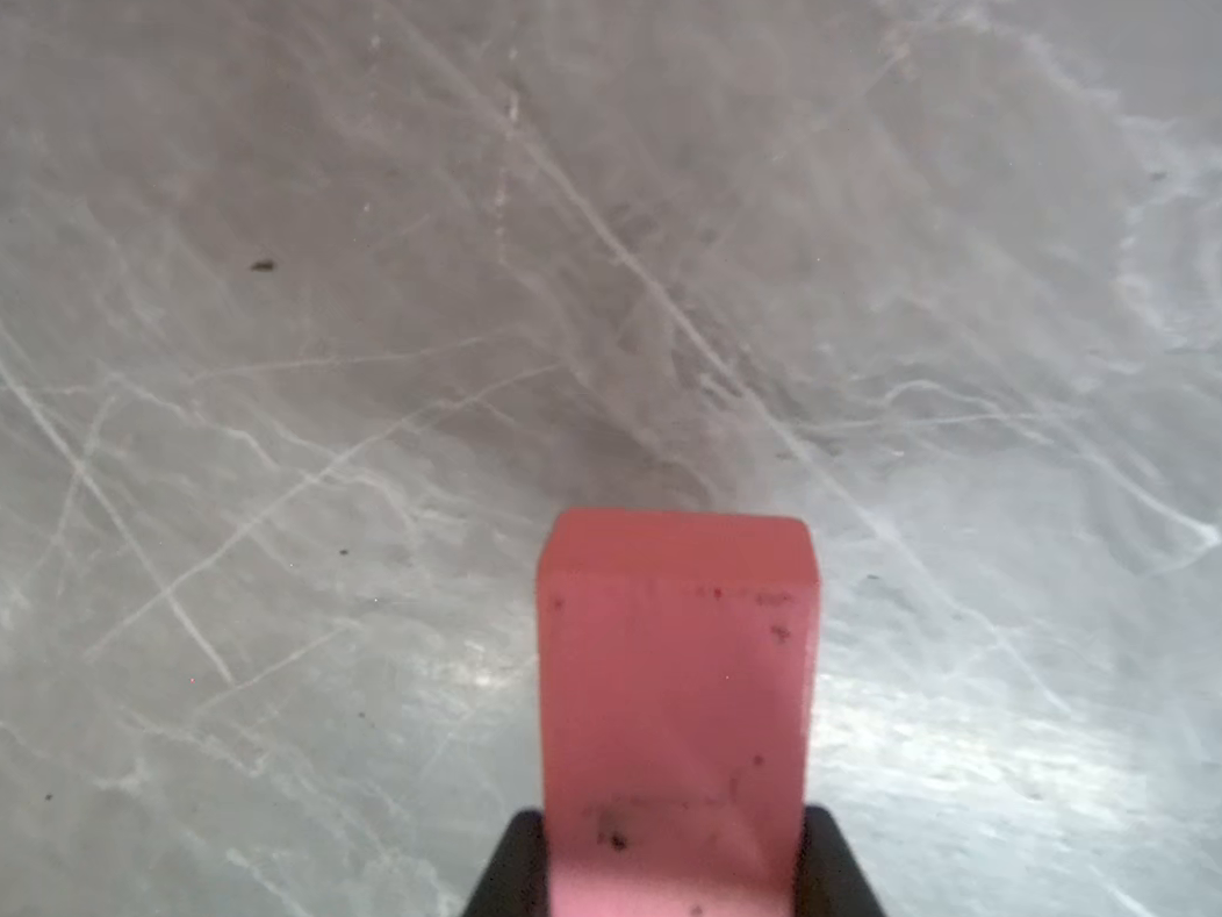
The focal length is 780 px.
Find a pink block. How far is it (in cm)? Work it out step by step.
Pixel: (680, 602)
Endpoints: (543, 776), (803, 787)
Size in pixels = √((803 - 543)² + (787 - 776)²) = 260 px
Physical size ≈ 2.8 cm
Depth = focal length × physical size / size in pixels = 780 × 2.8 / 260 = 8.4 cm
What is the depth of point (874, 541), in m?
0.130
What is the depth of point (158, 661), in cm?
13.9
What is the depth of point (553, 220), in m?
0.118
